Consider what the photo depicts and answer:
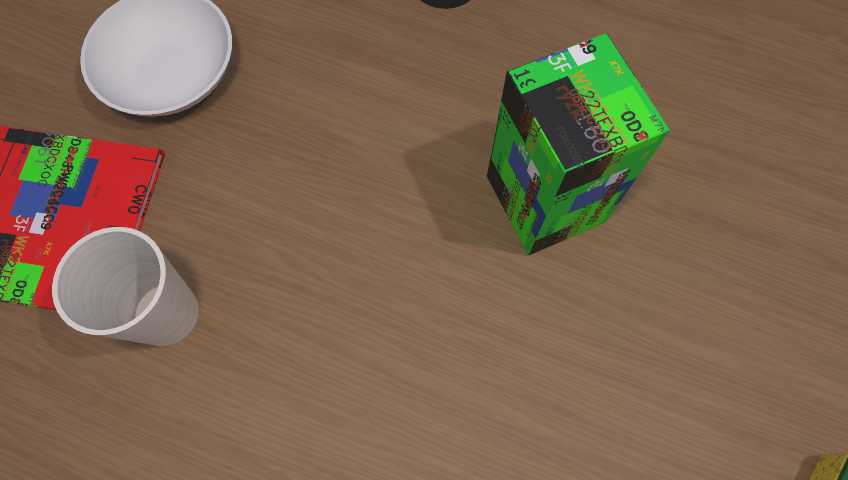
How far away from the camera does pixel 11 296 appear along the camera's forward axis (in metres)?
0.452

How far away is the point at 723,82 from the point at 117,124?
48.2 centimetres

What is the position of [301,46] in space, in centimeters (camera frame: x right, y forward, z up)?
(-10.1, 53.2, 15.9)

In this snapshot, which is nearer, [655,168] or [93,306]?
[93,306]

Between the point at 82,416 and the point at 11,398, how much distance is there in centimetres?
5.2

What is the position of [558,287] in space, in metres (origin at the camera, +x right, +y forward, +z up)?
(0.096, 0.460, -0.034)

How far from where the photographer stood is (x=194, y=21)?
525mm

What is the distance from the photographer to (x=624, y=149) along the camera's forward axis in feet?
1.130

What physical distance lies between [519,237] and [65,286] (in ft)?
0.972

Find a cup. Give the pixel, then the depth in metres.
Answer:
(123, 289), 0.435 metres

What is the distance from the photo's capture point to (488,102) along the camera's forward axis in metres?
0.512

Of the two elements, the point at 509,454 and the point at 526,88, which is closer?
the point at 526,88

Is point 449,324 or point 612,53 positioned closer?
point 612,53

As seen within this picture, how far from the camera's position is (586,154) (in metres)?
0.343

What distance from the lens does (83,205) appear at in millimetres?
475

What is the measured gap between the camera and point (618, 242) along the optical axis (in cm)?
47.1

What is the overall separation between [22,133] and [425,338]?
34.7cm

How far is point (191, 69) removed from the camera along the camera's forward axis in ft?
1.708

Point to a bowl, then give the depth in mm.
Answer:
(156, 55), 525 mm
